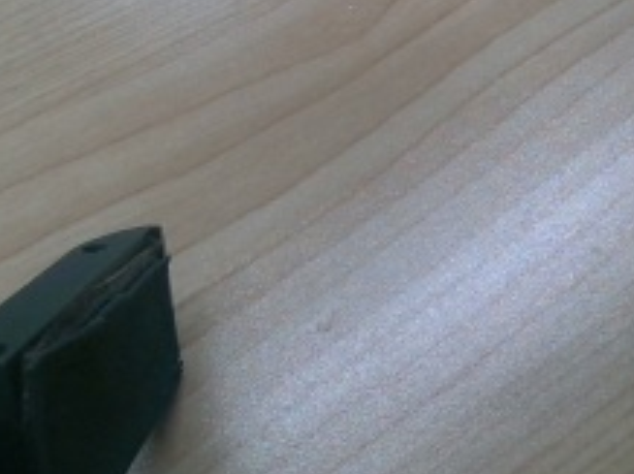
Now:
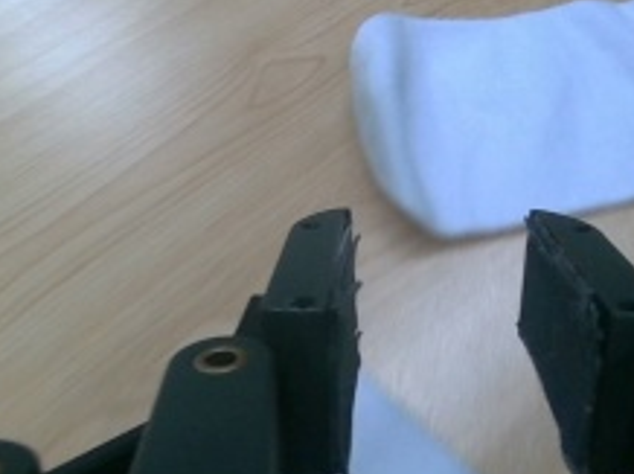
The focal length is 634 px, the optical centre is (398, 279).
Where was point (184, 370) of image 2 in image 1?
on the gripper
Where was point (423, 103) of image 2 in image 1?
out of view
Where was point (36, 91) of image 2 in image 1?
out of view
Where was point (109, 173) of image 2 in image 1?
out of view
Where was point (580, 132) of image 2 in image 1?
out of view
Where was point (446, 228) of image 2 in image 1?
out of view
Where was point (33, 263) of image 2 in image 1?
out of view
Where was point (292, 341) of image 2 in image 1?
on the gripper
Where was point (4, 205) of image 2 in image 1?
out of view
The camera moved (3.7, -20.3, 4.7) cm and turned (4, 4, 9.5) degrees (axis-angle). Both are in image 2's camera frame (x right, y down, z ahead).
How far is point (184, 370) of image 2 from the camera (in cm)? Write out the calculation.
In image 1: it moves with the camera, so can't triangulate
Depth by eye ≈ 7.3 cm
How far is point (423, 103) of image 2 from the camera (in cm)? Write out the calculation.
In image 1: out of view, so can't triangulate
Depth by eye ≈ 20.3 cm
